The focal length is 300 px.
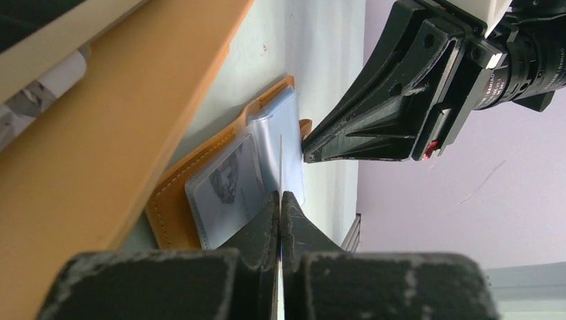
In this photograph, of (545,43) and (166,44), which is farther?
(545,43)

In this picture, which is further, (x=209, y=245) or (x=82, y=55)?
(x=209, y=245)

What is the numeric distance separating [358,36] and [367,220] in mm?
440

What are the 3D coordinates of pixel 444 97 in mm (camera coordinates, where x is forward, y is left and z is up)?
(199, -109, 42)

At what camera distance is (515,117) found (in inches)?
24.35

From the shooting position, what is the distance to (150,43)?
0.247ft

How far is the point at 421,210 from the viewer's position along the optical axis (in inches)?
27.93

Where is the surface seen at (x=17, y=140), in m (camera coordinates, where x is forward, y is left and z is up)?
(0.060, 0.054, 0.004)

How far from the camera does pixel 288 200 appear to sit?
0.416 ft

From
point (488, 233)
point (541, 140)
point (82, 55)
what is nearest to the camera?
point (82, 55)

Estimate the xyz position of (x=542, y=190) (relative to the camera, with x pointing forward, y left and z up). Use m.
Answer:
(0.616, -0.545, -0.064)

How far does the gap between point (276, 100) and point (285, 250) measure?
0.123m

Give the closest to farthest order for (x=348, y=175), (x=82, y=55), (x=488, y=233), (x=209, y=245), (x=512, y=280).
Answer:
(x=82, y=55)
(x=209, y=245)
(x=512, y=280)
(x=348, y=175)
(x=488, y=233)

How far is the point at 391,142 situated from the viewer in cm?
23.0

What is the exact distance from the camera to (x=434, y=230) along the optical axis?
70.4 centimetres

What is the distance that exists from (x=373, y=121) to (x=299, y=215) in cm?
13.0

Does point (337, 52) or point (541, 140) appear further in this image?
point (541, 140)

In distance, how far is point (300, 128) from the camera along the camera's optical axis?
233 mm

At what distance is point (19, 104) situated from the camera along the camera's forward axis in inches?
2.24

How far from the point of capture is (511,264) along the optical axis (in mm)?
652

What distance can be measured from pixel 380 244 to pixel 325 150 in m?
0.617

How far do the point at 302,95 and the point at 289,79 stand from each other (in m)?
0.047

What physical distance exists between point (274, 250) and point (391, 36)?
0.174 m
